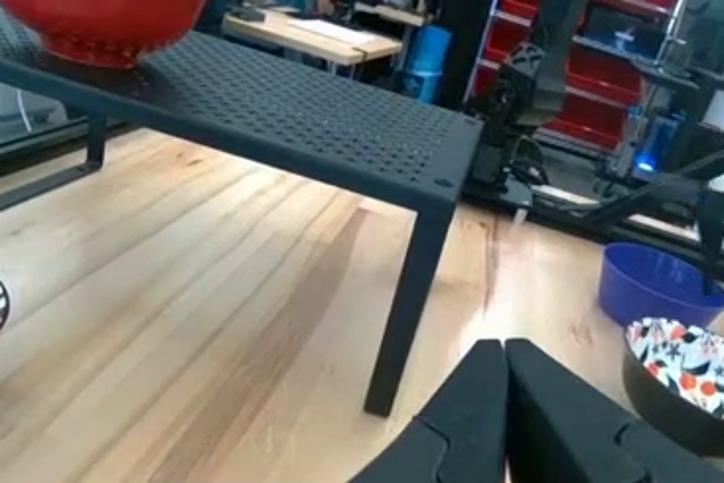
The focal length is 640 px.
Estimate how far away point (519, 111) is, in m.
0.699
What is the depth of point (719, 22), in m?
3.831
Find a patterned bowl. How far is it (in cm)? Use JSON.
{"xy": [723, 387], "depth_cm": 43.9}
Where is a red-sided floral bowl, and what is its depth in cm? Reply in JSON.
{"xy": [109, 0], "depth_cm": 30.7}
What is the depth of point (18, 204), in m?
0.456
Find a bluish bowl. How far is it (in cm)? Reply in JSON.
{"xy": [634, 292], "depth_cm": 55.4}
